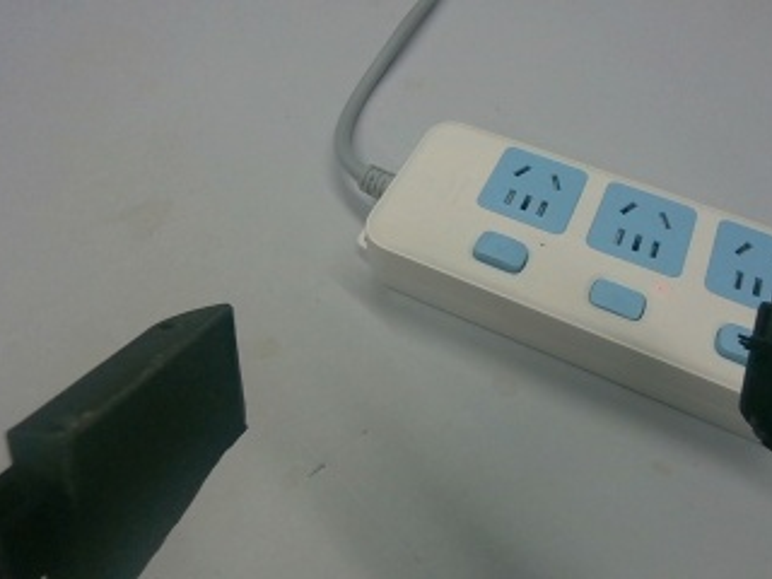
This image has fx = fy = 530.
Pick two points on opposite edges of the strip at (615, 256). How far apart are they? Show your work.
Actual size: about 7.3 cm
Edge pixels: (573, 359), (645, 185)
Size in pixels = sqrt((645 - 573)^2 + (359 - 185)^2) = 188 px
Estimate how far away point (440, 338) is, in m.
0.199
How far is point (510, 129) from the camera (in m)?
0.258
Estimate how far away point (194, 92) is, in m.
0.269
